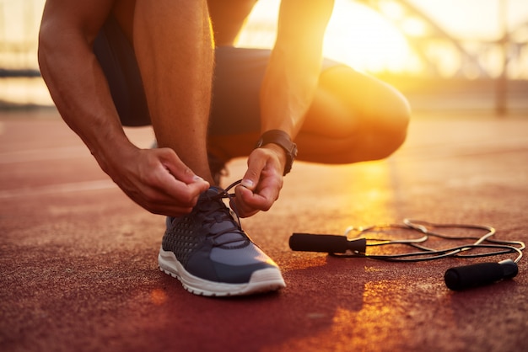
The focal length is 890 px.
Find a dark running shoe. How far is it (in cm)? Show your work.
Location: (215, 251)
Endpoints: (168, 219), (274, 290)
Size in the image = sqrt((274 - 168)**2 + (290 - 219)**2) = 128 px
Real size ~ 19.3 cm
Distance from the camera = focal length * real size / size in the image = 890 * 19.3 / 128 = 134.2 cm
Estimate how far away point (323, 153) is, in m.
1.84
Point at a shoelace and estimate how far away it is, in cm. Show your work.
Location: (226, 215)
Endpoints: (221, 188), (230, 242)
Size in the image = sqrt((230 - 221)**2 + (242 - 188)**2) = 55 px
Real size ~ 8.7 cm
Distance from the camera = focal length * real size / size in the image = 890 * 8.7 / 55 = 140.8 cm
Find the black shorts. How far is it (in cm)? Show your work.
Location: (225, 83)
Endpoints: (104, 70), (338, 65)
Size in the image = sqrt((338 - 104)**2 + (70 - 65)**2) = 234 px
Real size ~ 46.4 cm
Distance from the camera = focal length * real size / size in the image = 890 * 46.4 / 234 = 176.5 cm
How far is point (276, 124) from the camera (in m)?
1.51
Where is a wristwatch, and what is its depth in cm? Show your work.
Location: (282, 143)
Endpoints: (266, 131), (293, 159)
Size in the image = sqrt((293 - 266)**2 + (159 - 131)**2) = 39 px
Real size ~ 6.5 cm
Distance from the camera = focal length * real size / size in the image = 890 * 6.5 / 39 = 148.3 cm
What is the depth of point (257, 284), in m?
1.28
